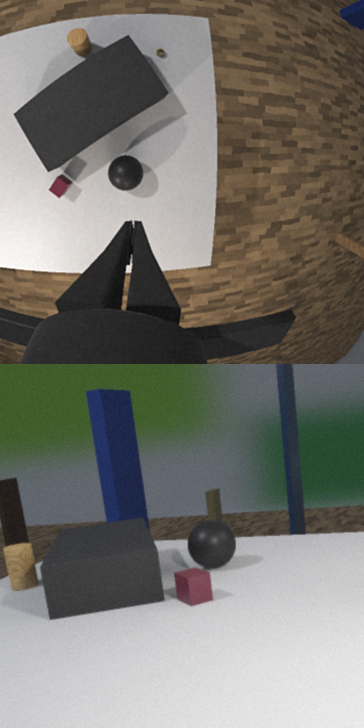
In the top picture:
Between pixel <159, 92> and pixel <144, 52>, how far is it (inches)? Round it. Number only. 5
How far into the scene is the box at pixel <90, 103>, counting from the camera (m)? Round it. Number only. 0.32
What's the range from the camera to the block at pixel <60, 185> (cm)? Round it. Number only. 37
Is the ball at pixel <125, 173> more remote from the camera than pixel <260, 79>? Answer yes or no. no
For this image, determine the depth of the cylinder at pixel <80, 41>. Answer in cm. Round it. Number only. 30
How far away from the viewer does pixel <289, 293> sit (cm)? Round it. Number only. 157
